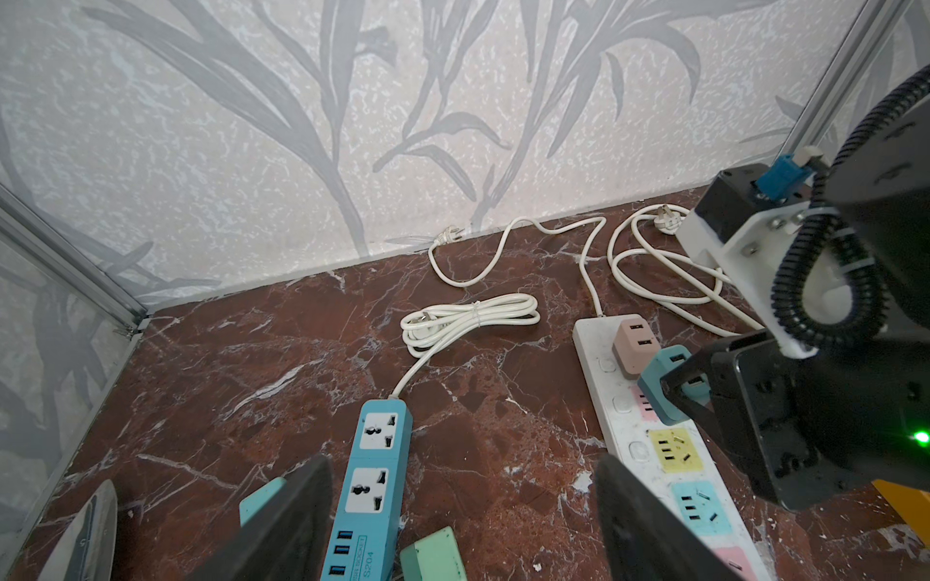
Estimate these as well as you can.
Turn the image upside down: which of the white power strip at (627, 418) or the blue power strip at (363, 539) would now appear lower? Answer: the white power strip
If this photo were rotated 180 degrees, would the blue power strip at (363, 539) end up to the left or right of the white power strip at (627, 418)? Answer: right
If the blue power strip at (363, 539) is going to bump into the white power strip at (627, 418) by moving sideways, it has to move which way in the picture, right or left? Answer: right
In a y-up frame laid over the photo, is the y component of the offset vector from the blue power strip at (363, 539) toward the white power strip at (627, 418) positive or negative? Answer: positive
